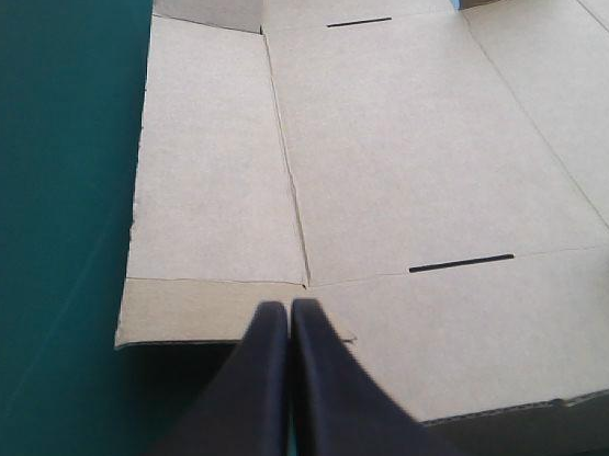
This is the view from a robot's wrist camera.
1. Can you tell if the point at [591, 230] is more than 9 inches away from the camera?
Yes
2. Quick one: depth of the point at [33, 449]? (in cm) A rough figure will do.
26 centimeters.
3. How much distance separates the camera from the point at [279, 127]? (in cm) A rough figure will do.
It's 40 centimeters away.
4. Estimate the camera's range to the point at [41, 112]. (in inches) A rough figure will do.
It's about 17 inches away.
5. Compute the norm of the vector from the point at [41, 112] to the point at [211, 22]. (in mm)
Just about 169 millimeters.
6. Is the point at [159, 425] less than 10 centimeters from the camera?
No
